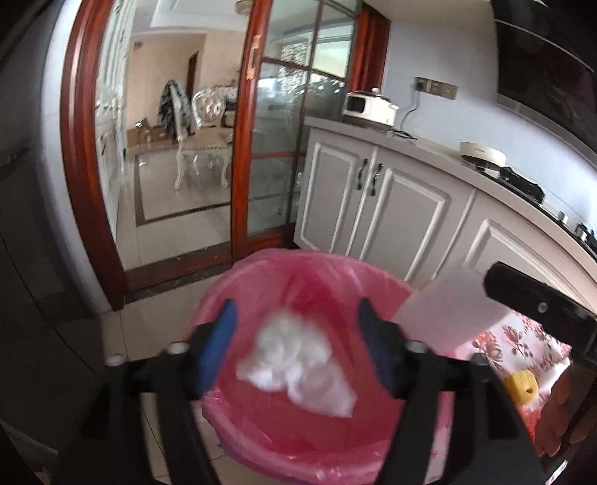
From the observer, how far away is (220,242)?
1.414 meters

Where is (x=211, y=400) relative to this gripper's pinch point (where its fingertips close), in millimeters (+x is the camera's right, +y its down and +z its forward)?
(-57, 67, -12)

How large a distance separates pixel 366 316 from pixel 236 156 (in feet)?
3.354

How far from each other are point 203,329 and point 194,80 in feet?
16.900

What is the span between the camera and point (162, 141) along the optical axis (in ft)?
12.578

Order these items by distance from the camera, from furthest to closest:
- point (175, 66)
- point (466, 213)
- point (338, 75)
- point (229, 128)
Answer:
point (175, 66) > point (229, 128) > point (338, 75) > point (466, 213)

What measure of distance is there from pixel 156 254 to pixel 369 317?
4.673 ft

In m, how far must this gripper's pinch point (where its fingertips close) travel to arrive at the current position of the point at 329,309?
0.176

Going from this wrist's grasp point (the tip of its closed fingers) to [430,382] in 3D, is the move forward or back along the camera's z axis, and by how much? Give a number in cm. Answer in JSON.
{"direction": "back", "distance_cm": 7.5}

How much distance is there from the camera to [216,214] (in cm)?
170.7

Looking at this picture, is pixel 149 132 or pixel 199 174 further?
pixel 149 132

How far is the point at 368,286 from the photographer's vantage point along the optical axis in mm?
273

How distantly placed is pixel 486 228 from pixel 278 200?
3.570 ft

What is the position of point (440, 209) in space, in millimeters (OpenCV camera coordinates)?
(448, -113, 622)

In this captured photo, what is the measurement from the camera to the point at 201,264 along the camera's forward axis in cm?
121.3

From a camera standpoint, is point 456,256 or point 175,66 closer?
point 456,256

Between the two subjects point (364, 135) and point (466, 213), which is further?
point (364, 135)

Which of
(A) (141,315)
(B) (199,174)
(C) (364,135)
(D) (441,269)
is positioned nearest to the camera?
(D) (441,269)

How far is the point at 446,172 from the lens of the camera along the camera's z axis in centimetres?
55.4

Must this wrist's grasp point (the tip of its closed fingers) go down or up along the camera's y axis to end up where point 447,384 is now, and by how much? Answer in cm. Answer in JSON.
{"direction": "down", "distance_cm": 1.8}

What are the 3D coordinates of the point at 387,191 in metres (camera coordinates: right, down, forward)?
(0.319, -0.192, 0.768)

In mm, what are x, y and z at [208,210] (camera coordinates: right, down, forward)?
(-716, -277, 1732)

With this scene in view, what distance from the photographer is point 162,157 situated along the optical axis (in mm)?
3010

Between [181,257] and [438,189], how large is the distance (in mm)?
1311

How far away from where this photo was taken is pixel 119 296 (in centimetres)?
83.8

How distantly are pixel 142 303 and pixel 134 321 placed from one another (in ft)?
0.373

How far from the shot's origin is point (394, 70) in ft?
3.293
